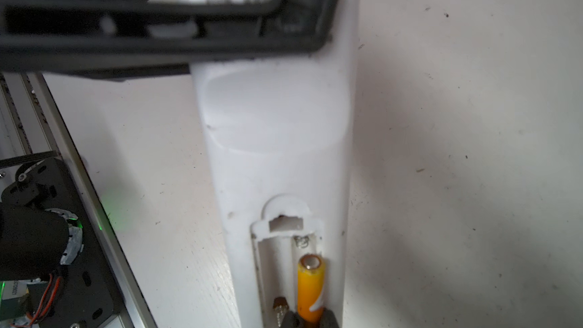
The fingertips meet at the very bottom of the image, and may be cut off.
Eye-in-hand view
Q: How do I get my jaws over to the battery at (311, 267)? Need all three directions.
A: right by 0.1 in, up by 1.1 in and forward by 0.0 in
